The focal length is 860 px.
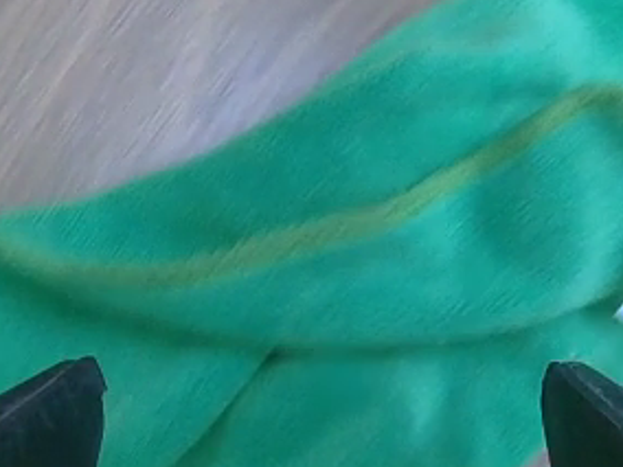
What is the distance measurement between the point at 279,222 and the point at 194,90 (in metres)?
0.042

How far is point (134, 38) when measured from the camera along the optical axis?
0.200 m

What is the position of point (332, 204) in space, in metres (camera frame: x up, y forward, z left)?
(0.006, 0.180, -0.005)

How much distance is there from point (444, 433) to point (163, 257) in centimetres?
7.1

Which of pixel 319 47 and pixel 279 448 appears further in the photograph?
pixel 319 47

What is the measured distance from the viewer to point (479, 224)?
0.589ft

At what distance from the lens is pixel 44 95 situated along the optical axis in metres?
0.193

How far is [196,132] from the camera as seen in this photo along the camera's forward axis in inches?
7.86

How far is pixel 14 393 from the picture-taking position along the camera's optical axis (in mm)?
128

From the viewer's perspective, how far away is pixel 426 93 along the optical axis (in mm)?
183

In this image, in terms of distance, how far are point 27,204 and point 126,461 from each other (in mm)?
60

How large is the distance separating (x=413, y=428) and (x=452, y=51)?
0.082m

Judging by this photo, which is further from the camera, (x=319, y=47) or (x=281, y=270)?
(x=319, y=47)

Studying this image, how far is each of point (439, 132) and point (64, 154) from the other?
82mm

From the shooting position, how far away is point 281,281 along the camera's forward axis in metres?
0.176

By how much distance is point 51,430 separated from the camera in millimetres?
128

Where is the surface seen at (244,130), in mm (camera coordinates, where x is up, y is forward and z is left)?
(24, 203, 15)

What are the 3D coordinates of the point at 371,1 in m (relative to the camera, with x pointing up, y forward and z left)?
(0.057, 0.216, -0.015)

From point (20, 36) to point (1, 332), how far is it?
0.213ft

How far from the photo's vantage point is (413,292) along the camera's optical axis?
0.584ft

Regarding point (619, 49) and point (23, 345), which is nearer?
point (23, 345)
